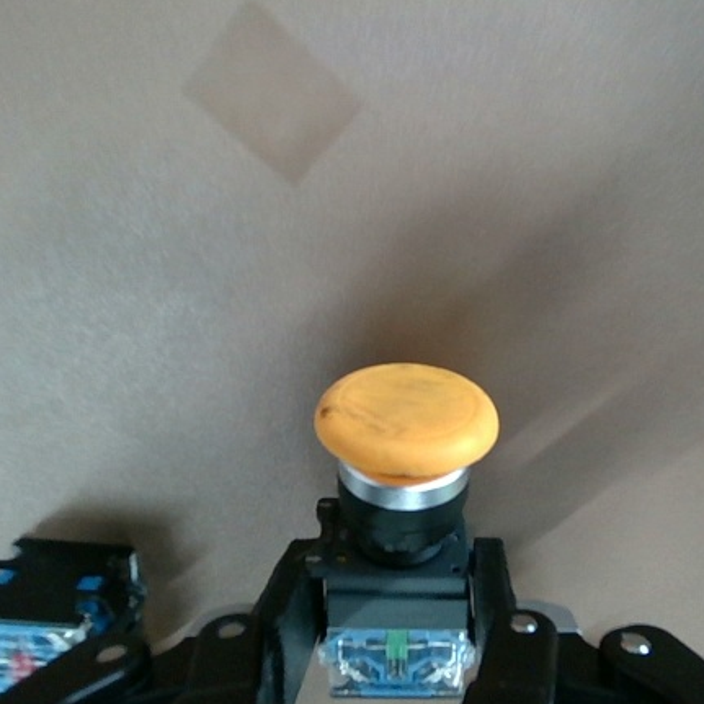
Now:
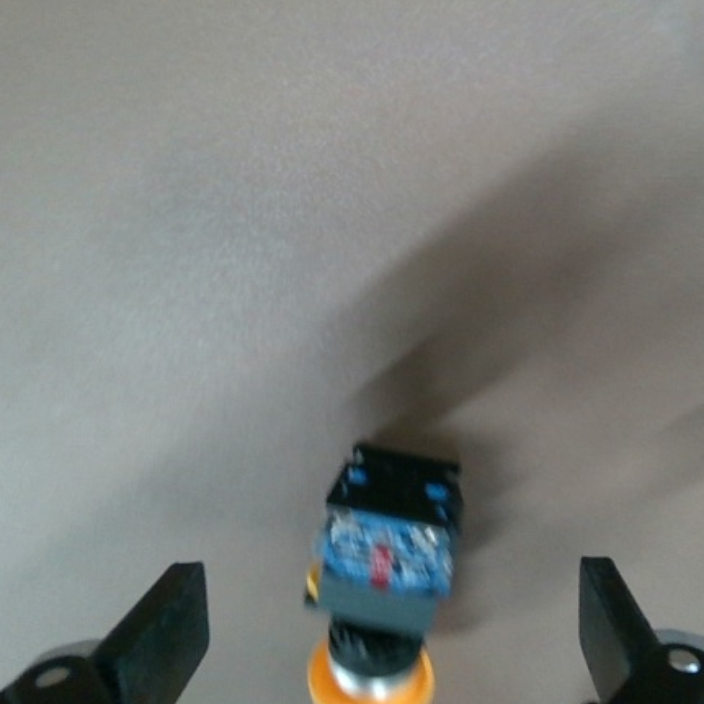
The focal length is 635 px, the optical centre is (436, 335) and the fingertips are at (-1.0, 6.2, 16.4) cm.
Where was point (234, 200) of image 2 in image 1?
out of view
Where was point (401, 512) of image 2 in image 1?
[37, 615]
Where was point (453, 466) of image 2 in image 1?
[122, 548]
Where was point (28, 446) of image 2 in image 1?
out of view
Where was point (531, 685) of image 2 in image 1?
out of view
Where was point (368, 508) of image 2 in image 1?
[2, 616]
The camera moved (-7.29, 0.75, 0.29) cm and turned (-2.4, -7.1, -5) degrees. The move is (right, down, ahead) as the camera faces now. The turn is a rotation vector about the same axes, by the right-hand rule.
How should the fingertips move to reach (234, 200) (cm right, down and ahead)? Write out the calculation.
Same point in image 1: out of view, so can't triangulate
Depth ≈ 15.8 cm
Right of the camera = (x − centre x) × depth ÷ focal length = (234 − 436) × 15.8 ÷ 635 = -5.0 cm
Down from the camera = (y − centre y) × depth ÷ focal length = (200 − 335) × 15.8 ÷ 635 = -3.4 cm
From the fingertips = (right, down, depth) − fingertips = (-5.0, -3.4, 15.8) − (-1.0, 6.2, 16.4) = (-4.0, -9.6, -0.6) cm
Between the fingers? no
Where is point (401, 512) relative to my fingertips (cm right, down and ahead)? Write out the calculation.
Same point in image 1: (37, 615)
Lens distortion: small
Without the rotation = (37, 615) rotated by (2.4, 7.1, 5) degrees = (125, 537)
Parallax in x = 125 − 401 = -276 px
Pixels from centre = 125 − 436 = -311 px
Depth = (focal length × move right − pixels from centre × move ahead) ÷ parallax = (635 × (-7.29) − (-311) × 0.29) ÷ (-276) = (-4629.15 − (-90.19)) ÷ (-276) = -4538.96 ÷ (-276) = 16.4 cm
Right of the camera = (x − centre x) × depth ÷ focal length = (401 − 436) × 16.4 ÷ 635 = -0.9 cm
Down from the camera = (y − centre y) × depth ÷ focal length = (512 − 335) × 16.4 ÷ 635 = 4.6 cm
From the fingertips = (right, down, depth) − fingertips = (-0.9, 4.6, 16.4) − (-1.0, 6.2, 16.4) = (0.1, -1.6, 0.0) cm
Between the fingers? maybe
